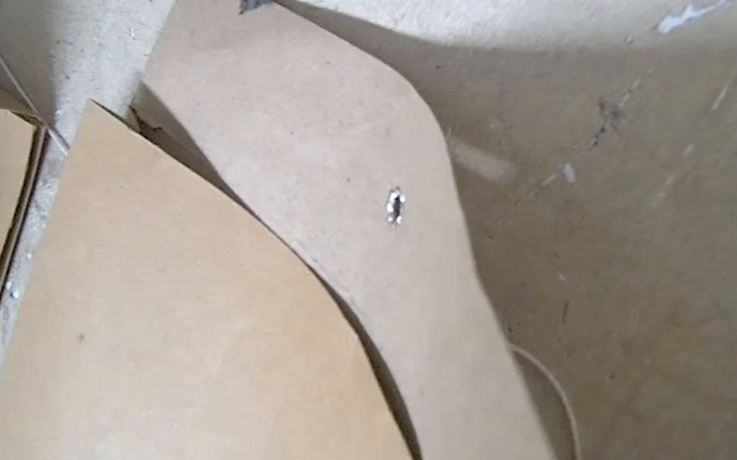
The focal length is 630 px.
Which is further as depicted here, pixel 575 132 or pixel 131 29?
pixel 131 29

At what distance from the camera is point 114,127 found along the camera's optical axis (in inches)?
8.21

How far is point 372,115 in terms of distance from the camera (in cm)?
15.9

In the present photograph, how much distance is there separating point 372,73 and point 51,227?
129 mm

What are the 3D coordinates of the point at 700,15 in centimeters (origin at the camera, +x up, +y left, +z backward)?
(4.1, -6.8, -12.1)

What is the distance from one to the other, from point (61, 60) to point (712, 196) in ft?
0.72

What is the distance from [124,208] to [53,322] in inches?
1.87

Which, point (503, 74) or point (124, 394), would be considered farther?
point (124, 394)

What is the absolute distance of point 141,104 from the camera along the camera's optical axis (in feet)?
0.69

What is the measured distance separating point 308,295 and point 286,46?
6.5 centimetres

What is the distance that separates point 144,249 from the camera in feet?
0.65

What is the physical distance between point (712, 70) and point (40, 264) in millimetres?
211

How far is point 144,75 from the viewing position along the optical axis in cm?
21.2

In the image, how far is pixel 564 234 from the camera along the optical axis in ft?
0.44

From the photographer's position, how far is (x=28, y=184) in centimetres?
24.0

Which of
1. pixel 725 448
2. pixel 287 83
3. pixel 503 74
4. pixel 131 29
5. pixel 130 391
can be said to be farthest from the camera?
pixel 131 29

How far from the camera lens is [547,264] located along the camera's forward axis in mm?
137

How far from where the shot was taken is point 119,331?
202 millimetres

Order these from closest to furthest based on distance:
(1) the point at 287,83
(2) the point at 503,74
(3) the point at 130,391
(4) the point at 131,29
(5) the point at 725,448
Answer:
(5) the point at 725,448 → (2) the point at 503,74 → (1) the point at 287,83 → (3) the point at 130,391 → (4) the point at 131,29

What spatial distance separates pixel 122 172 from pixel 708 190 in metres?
0.17

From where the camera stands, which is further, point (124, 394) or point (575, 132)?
point (124, 394)

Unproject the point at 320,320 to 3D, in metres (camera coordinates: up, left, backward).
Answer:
(-0.020, 0.011, -0.161)

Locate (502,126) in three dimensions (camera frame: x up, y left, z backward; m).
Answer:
(0.023, -0.032, -0.144)
